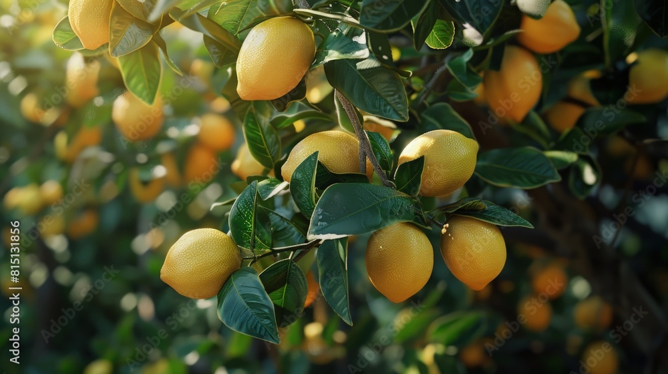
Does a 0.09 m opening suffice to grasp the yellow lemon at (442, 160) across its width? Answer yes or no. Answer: Yes
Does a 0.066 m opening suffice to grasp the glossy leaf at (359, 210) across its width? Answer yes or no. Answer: Yes
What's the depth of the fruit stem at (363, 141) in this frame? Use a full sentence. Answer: The scene depth at the fruit stem at (363, 141) is 0.88 m.
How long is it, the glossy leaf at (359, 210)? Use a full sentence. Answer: The object referred to as the glossy leaf at (359, 210) is roughly 0.09 m long.
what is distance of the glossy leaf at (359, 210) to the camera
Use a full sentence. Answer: From where the picture was taken, the glossy leaf at (359, 210) is about 0.81 m away.
